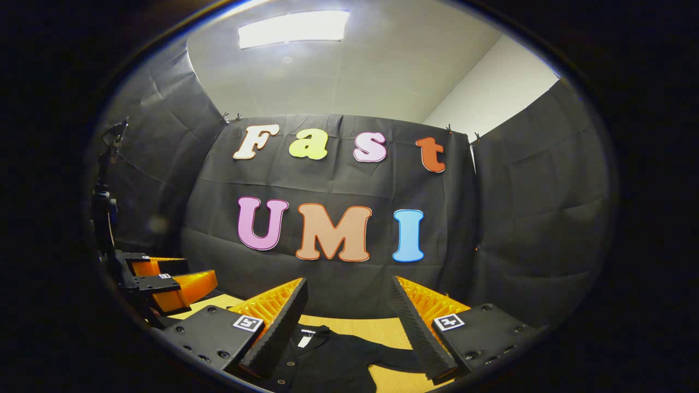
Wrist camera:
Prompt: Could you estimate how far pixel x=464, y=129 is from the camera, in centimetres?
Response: Roughly 132.5 cm.

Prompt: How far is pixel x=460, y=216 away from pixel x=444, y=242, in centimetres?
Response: About 21.0 cm, straight-line.

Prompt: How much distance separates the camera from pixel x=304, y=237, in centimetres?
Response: It's about 82.5 cm away.

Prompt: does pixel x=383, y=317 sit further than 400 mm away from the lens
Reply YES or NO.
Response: YES

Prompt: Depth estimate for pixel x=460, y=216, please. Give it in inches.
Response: Approximately 34.3 in.

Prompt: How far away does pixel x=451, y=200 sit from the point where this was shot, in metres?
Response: I'd estimate 0.885 m.

